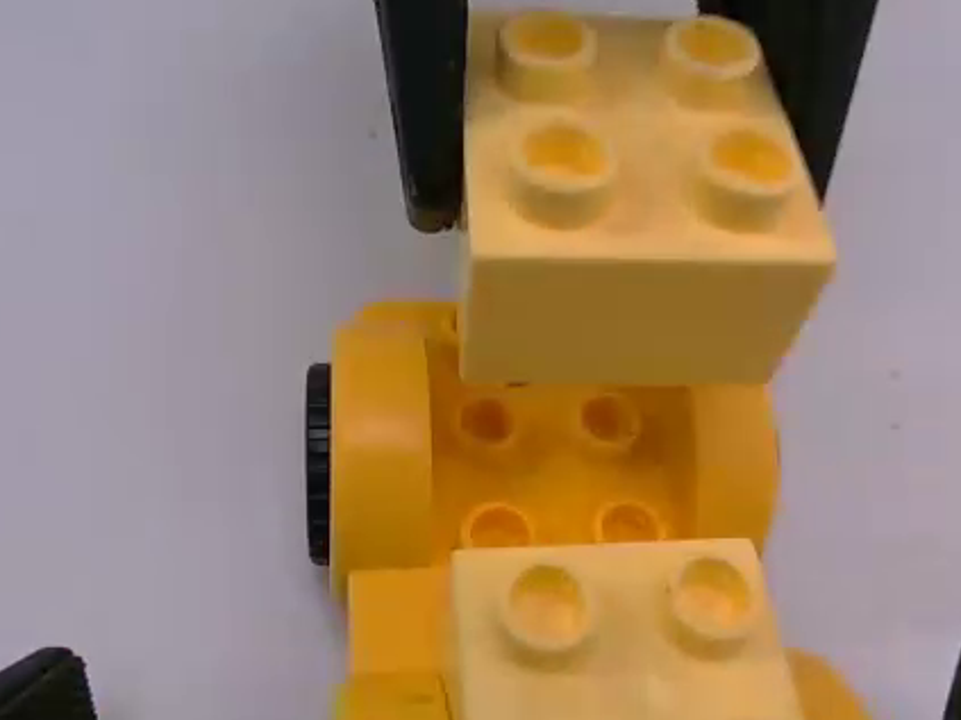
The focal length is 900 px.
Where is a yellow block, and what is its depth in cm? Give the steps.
Position in the image: (446, 464)
Edges: (333, 448), (769, 401)
Size in pixels = sqrt((769 - 333)^2 + (448 - 401)^2) = 439 px
True size: about 5.5 cm
Distance = focal length * true size / size in pixels = 900 * 5.5 / 439 = 11.3 cm
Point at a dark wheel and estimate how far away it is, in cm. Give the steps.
Position in the image: (319, 378)
Edges: (318, 364), (318, 564)
Size in pixels = 564 - 364 = 200 px
True size: about 2.6 cm
Distance = focal length * true size / size in pixels = 900 * 2.6 / 200 = 11.7 cm
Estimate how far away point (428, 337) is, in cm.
11.5
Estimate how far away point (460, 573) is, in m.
0.087
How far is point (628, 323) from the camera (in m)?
0.081
